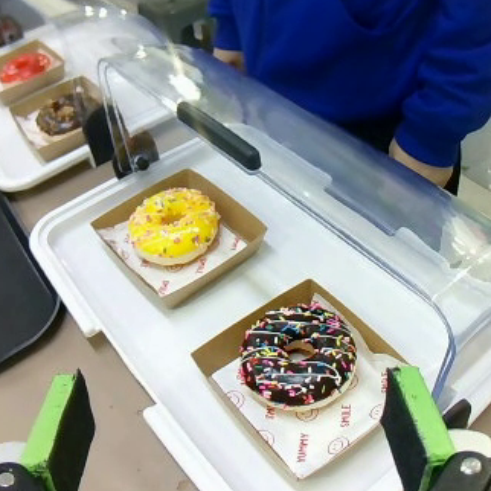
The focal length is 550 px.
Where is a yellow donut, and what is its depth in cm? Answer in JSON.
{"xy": [174, 223], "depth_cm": 55.3}
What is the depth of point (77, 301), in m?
0.499
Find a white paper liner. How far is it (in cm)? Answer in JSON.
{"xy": [307, 439], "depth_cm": 40.4}
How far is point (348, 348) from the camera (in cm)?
43.1
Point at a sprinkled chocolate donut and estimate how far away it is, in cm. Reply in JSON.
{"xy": [310, 330], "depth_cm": 44.2}
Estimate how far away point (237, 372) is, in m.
0.452
